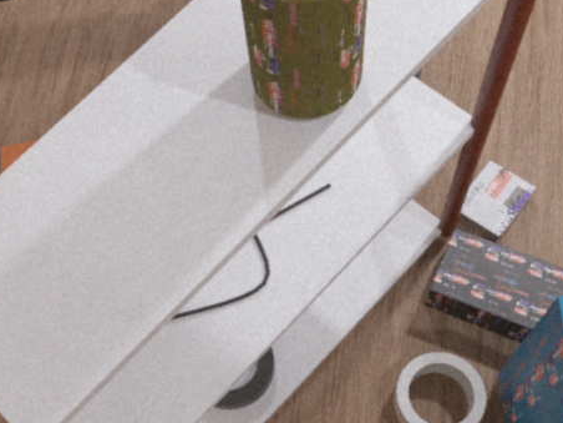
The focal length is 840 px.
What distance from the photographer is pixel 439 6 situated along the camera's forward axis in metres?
0.632

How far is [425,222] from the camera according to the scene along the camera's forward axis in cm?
113.7

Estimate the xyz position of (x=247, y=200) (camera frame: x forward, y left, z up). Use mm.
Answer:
(575, 24, 8)

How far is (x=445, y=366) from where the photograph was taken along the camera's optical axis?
1.031m

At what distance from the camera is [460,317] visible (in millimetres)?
1084

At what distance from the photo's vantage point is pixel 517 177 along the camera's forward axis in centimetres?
114.1

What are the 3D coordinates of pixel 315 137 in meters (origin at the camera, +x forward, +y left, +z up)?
(0.592, -0.023, 0.051)

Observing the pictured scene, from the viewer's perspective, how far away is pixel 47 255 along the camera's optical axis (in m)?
0.565

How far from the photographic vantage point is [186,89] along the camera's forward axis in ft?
2.017

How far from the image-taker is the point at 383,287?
43.36 inches

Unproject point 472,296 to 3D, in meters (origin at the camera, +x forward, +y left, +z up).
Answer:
(1.039, -0.230, -0.103)

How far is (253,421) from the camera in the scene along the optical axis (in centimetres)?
103.6
